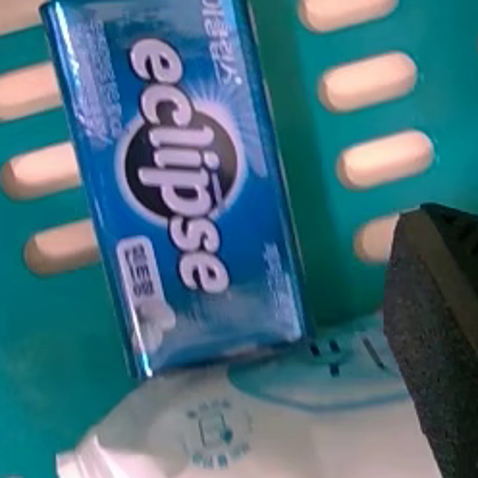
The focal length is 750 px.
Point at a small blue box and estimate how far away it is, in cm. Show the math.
Pixel: (157, 56)
Edges: (88, 191), (273, 148)
Apparent size = sqrt((273 - 88)**2 + (191 - 148)**2) = 190 px
Physical size ~ 3.7 cm
Distance = focal length * physical size / apparent size = 750 * 3.7 / 190 = 14.6 cm
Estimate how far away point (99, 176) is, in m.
0.145
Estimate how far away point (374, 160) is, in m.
0.169
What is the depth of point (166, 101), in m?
0.143
